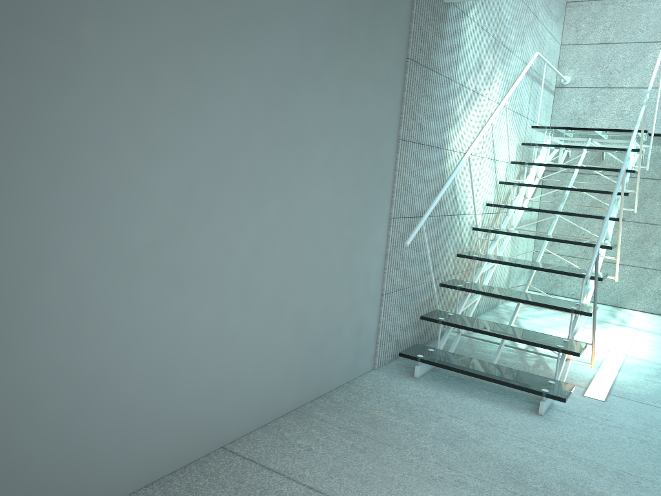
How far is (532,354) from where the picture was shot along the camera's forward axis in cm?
357

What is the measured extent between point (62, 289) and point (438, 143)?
238cm

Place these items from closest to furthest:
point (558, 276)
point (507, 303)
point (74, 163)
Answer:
point (74, 163) → point (507, 303) → point (558, 276)

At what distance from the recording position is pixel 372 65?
8.53ft

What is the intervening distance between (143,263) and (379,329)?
163cm

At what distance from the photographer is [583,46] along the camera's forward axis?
5426 millimetres

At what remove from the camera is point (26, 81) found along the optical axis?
51.4 inches

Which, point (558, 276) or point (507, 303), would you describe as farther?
point (558, 276)

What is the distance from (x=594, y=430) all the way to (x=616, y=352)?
1.50 m

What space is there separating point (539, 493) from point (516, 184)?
8.11ft

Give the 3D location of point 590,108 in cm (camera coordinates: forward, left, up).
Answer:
(542, -246, 114)

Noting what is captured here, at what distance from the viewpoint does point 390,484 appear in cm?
193

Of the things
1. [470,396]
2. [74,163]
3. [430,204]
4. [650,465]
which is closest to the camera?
[74,163]

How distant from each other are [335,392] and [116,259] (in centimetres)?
142

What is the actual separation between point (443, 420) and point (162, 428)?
1236 mm

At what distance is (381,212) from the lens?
9.44 feet

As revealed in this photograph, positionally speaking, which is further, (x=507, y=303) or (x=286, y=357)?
(x=507, y=303)

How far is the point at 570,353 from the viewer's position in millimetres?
2768

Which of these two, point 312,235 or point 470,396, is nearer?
point 312,235

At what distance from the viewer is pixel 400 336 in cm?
324

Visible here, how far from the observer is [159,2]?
1.58 meters

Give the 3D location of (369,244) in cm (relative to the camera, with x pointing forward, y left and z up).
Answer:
(281, -19, -8)

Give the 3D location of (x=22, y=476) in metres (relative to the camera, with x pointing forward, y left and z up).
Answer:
(1.43, 0.77, -0.62)
